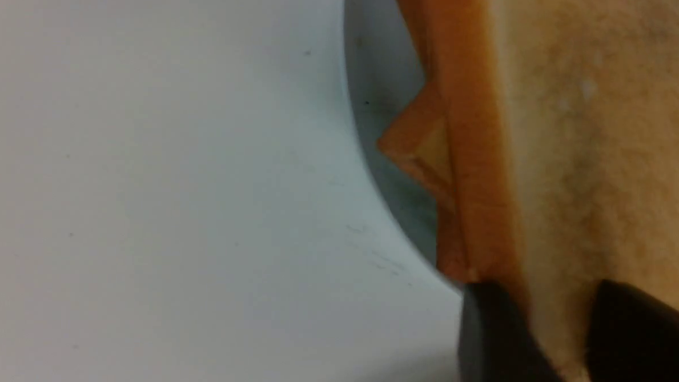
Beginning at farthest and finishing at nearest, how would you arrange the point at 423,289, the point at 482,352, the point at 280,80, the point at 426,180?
1. the point at 423,289
2. the point at 280,80
3. the point at 426,180
4. the point at 482,352

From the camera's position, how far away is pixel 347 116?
16.4 centimetres

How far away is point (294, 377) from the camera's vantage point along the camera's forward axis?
0.165m

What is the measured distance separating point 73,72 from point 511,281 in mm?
117

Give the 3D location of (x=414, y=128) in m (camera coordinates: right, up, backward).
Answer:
(0.019, 0.016, -0.131)

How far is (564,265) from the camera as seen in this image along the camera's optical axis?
10.7cm

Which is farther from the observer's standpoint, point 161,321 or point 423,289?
point 423,289

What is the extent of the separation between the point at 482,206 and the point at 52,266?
0.108 metres

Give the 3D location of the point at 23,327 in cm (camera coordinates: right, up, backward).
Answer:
(-8.1, -3.5, -13.3)

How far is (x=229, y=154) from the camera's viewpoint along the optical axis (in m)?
0.150

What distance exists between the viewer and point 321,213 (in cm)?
16.3

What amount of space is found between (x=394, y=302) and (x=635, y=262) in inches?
3.16

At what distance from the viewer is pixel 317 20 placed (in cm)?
15.7

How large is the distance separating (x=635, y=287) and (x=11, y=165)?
0.492 feet

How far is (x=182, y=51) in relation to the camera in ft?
0.467

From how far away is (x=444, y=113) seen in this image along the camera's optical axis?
0.395 ft

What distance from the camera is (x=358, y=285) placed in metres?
0.171

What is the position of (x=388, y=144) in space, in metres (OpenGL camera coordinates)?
(0.013, 0.012, -0.135)

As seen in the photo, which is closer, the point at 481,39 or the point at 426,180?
the point at 481,39

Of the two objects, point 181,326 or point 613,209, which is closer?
point 613,209

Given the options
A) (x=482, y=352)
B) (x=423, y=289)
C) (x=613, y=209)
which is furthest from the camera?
(x=423, y=289)

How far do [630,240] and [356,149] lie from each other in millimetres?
82
